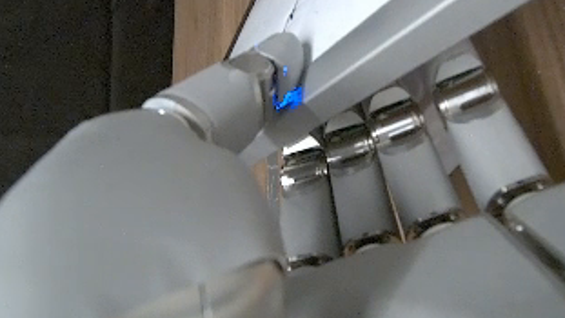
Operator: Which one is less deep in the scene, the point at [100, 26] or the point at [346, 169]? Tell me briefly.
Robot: The point at [346, 169], it seems.
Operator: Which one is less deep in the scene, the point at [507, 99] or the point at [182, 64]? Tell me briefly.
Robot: The point at [507, 99], it seems.
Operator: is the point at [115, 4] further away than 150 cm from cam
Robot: No
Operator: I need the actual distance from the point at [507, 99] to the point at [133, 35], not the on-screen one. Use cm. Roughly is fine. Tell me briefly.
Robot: That's roughly 55 cm.
